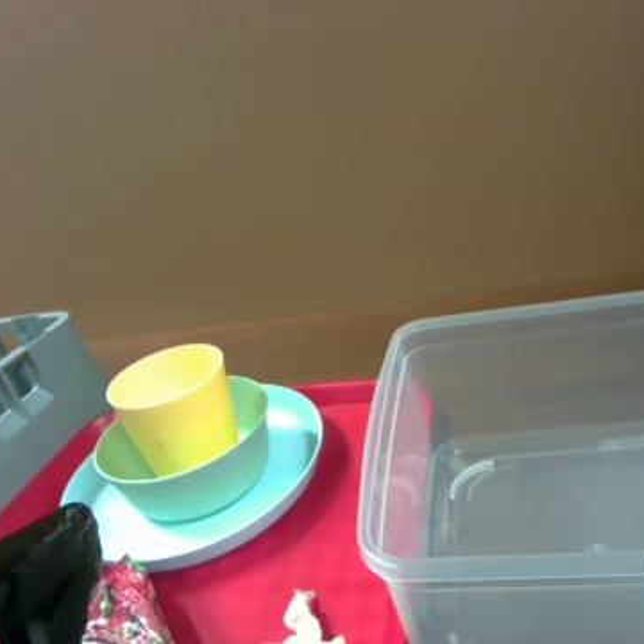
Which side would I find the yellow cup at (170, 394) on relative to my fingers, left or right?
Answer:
Easy: left.
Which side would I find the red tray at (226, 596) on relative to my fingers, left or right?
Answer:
Easy: left.
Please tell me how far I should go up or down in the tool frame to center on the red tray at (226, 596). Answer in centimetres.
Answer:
The TCP, moving up or down in the gripper frame to center on the red tray at (226, 596), needs to go 19.9 cm down.
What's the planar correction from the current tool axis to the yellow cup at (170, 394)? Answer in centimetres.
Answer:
The gripper should go 12.8 cm to the left and 11.8 cm down.
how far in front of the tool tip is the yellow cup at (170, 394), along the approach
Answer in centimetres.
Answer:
23.2 cm more.
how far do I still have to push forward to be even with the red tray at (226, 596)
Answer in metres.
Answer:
It's 0.153 m.
